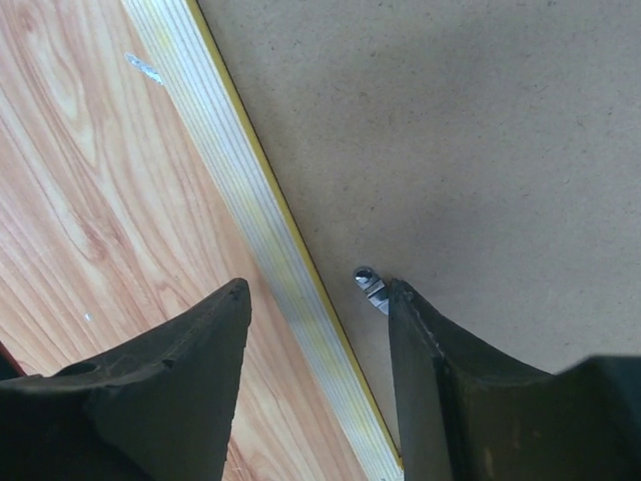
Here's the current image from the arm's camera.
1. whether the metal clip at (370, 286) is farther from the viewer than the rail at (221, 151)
Yes.
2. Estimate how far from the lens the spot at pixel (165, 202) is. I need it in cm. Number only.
15
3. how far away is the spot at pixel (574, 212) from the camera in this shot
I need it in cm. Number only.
14
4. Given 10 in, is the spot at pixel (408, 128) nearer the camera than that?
Yes.
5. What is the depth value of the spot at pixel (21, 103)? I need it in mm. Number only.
131
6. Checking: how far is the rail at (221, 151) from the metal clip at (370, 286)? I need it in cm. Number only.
7
